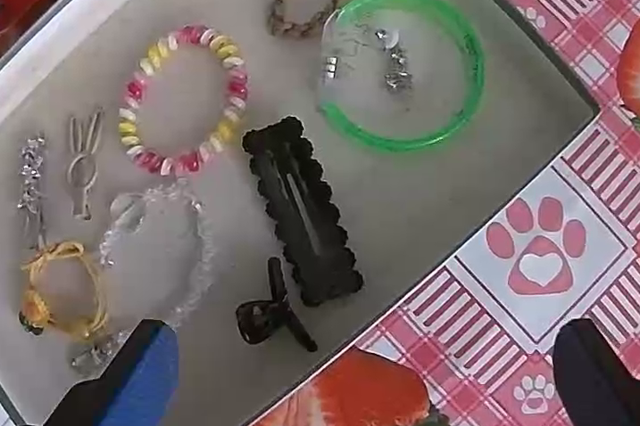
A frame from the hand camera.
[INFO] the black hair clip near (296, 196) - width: 1.1 inches
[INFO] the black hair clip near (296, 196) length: 3.2 inches
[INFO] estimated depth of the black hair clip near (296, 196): 9.4 inches
